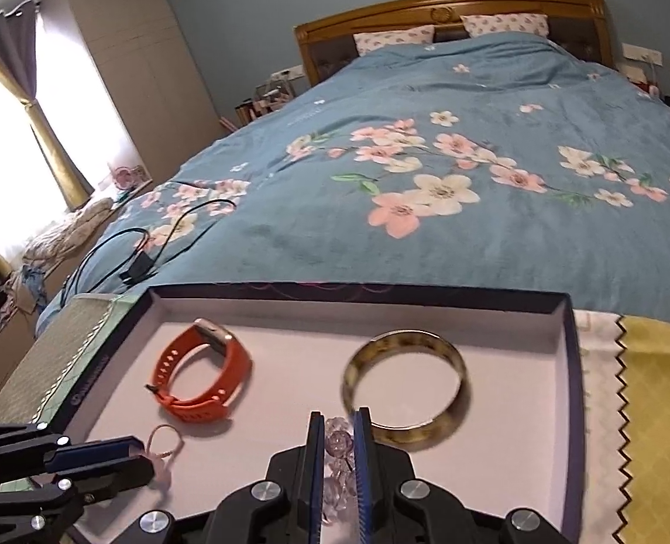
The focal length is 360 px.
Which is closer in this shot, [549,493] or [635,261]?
[549,493]

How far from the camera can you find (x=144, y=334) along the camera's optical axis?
26.5cm

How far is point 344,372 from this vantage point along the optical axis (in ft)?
0.575

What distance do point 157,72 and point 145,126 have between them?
1.485 feet

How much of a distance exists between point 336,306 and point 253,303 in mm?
61

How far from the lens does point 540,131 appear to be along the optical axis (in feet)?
2.097

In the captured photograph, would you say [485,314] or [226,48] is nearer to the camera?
[485,314]

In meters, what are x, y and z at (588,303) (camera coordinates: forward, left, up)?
(0.256, -0.221, -0.018)

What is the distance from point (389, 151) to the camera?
555 millimetres

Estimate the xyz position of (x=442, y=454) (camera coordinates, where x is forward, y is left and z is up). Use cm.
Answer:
(13.5, -4.7, -7.6)

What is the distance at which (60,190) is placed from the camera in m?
1.924

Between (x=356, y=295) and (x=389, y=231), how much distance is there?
21.0cm

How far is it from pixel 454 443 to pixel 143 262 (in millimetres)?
696

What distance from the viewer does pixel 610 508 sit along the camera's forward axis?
8.8 cm

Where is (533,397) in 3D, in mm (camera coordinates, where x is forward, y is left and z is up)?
(141, -93, -55)

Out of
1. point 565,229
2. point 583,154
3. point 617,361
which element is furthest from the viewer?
point 583,154

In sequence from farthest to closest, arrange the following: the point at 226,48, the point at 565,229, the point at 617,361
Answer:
the point at 226,48, the point at 565,229, the point at 617,361

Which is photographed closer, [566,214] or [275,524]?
[275,524]

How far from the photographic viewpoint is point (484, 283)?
313mm

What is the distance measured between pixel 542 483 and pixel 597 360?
0.233 ft

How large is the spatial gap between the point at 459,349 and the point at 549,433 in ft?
0.212

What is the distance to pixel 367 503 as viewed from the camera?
0.224 ft

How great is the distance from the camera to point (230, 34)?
212.5 cm
